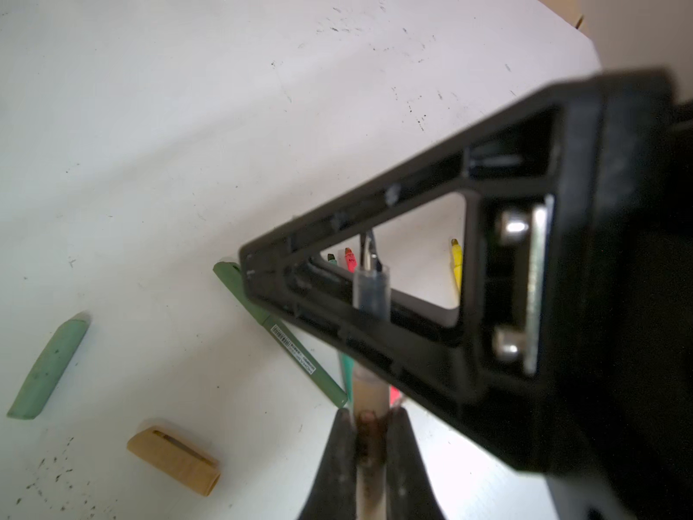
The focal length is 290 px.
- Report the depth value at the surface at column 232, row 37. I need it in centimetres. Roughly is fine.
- I'd say 34cm.
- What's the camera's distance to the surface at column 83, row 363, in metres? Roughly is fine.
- The depth is 0.21m.
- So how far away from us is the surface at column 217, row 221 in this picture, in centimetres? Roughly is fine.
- The depth is 26cm.
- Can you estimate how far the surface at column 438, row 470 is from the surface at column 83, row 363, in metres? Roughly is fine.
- I'd say 0.25m.
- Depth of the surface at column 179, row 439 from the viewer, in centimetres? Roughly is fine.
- Somewhere near 20cm.
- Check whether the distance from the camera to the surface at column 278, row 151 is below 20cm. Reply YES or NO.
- NO
